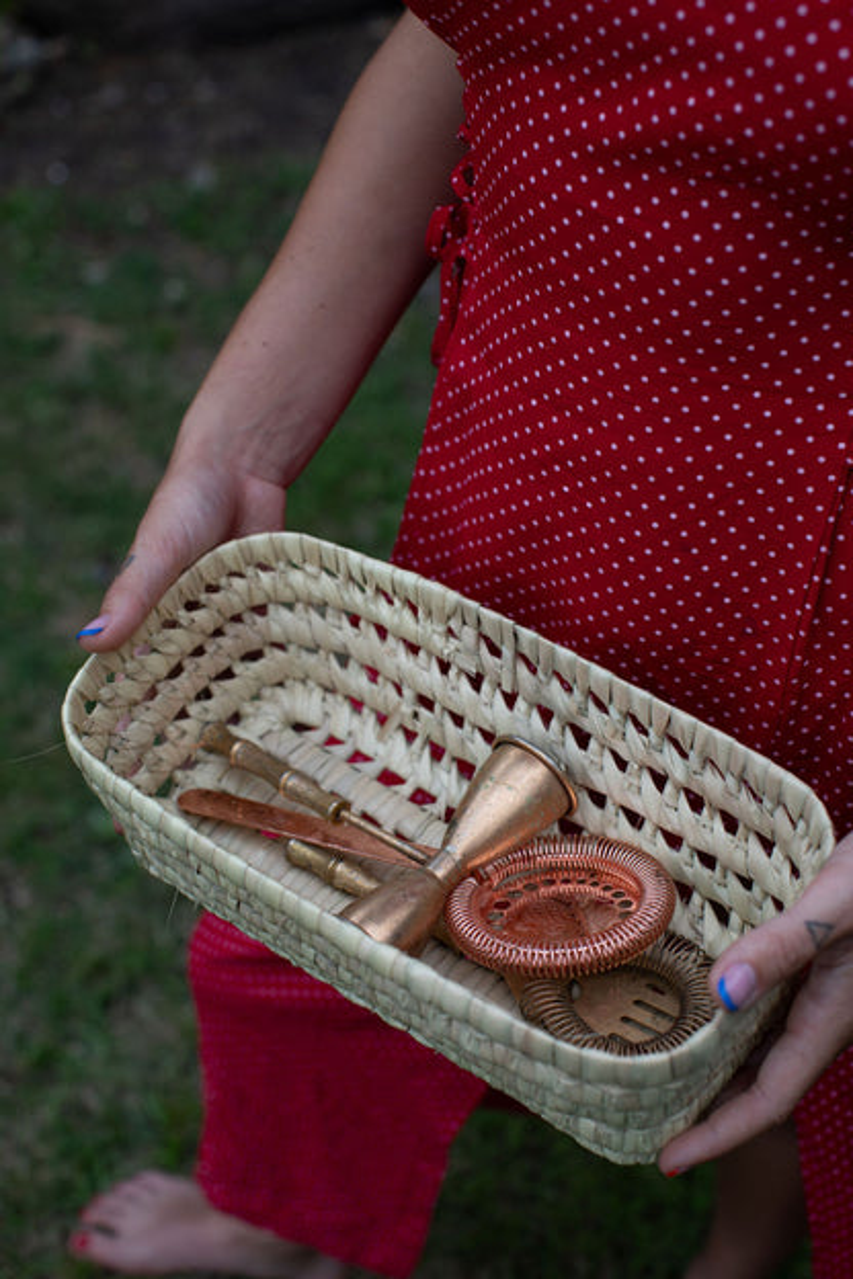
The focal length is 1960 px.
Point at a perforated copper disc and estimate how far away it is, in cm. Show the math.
Position in the image: (562, 909)
Endpoints: (448, 925), (673, 892)
Apparent span = sqrt((673 - 448)^2 + (925 - 892)^2) = 227 px
Actual span: about 8.8 cm
Depth = focal length * actual span / apparent span = 1960 * 8.8 / 227 = 76.0 cm
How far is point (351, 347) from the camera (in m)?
0.89
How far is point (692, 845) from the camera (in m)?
0.77
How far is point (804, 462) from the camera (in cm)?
71.6
